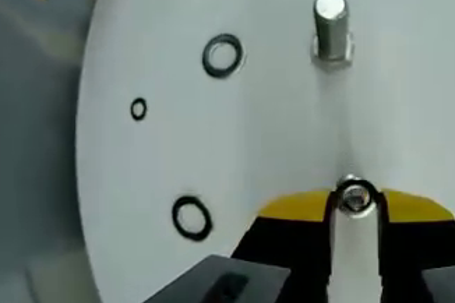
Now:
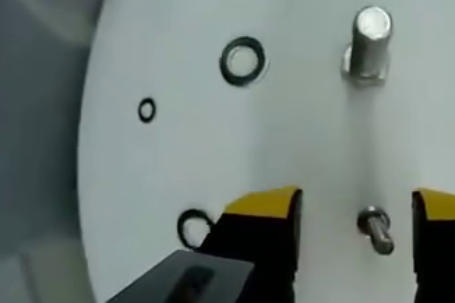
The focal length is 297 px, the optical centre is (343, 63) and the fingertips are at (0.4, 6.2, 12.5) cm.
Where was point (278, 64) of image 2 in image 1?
[255, 55]
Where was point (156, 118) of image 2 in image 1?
[147, 116]
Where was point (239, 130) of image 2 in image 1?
[223, 119]
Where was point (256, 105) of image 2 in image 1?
[237, 96]
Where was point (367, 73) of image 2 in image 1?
[334, 55]
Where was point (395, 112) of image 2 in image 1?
[364, 90]
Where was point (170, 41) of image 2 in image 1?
[156, 43]
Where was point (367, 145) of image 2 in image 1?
[341, 125]
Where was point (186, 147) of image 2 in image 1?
[176, 140]
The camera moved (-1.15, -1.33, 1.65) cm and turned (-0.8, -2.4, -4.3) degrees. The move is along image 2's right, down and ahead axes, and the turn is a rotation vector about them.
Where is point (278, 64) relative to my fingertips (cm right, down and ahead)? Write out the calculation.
Same point in image 1: (255, 55)
Lens distortion: small
With the camera's turn undone = (255, 55) rotated by (0.8, 2.4, 4.3) degrees = (269, 45)
Parallax in y = 45 - 64 = -19 px
Pixels from centre = 45 - 63 = -18 px
Depth = (focal length · move down - pixels from centre · move ahead) / parallax = (297 · (-1.33) - (-18) · 1.65) / (-19) = (-395.01 - (-29.7)) / (-19) = -365.31 / (-19) = 19.2 cm
Right of the camera = (x - centre x) · depth / focal length = (278 - 343) · 19.2 / 297 = -4.2 cm
Down from the camera = (y - centre y) · depth / focal length = (64 - 63) · 19.2 / 297 = 0.1 cm
Offset = (right, down, depth) - fingertips = (-4.2, 0.1, 19.2) - (0.4, 6.2, 12.5) = (-4.6, -6.1, 6.7) cm
Would closing now pinch that exact spot? no
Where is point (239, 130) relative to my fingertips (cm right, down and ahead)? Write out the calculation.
Same point in image 1: (223, 119)
Lens distortion: large, but it mostly cancels out here
With the camera's turn undone = (223, 119) rotated by (0.8, 2.4, 4.3) degrees = (234, 105)
Parallax in y = 105 - 130 = -25 px
Pixels from centre = 105 - 63 = 42 px
Depth = (focal length · move down - pixels from centre · move ahead) / parallax = (297 · (-1.33) - 42 · 1.65) / (-25) = (-395.01 - 69.3) / (-25) = -464.31 / (-25) = 18.6 cm
Right of the camera ≈ -7.0 cm
Down from the camera ≈ 4.5 cm
Offset = (right, down, depth) - fingertips = (-7.0, 4.5, 18.6) - (0.4, 6.2, 12.5) = (-7.4, -1.7, 6.1) cm
Would closing now pinch that exact spot? no
